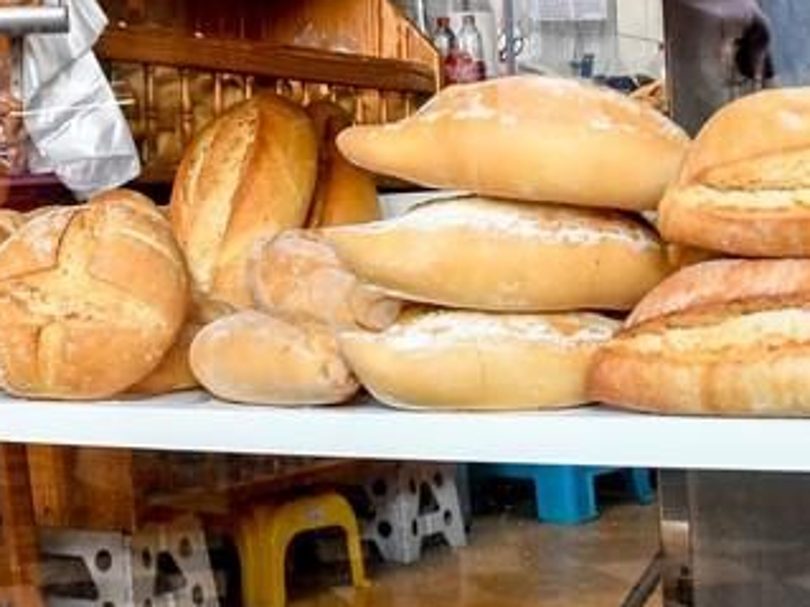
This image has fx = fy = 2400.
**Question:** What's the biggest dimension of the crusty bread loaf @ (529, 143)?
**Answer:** About 1.1 ft

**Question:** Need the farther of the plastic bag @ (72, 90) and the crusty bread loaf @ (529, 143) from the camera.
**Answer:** The plastic bag

